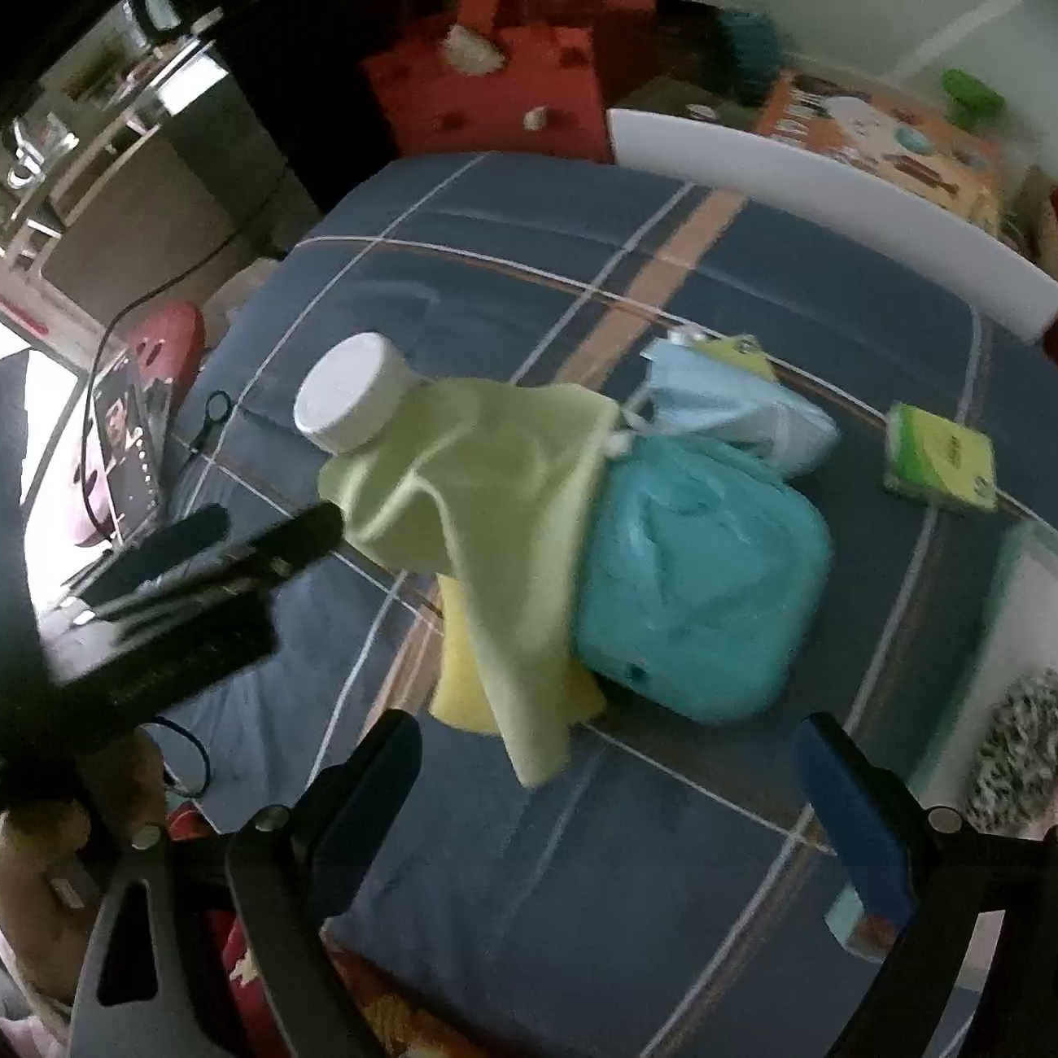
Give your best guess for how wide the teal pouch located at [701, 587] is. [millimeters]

77 millimeters

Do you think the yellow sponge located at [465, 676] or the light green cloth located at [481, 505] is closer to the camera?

the light green cloth

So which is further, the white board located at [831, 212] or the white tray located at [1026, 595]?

the white board

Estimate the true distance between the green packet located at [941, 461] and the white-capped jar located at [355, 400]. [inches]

10.6 inches

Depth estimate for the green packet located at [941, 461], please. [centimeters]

21.0 centimeters

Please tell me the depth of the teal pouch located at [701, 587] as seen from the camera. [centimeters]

14.9 centimeters

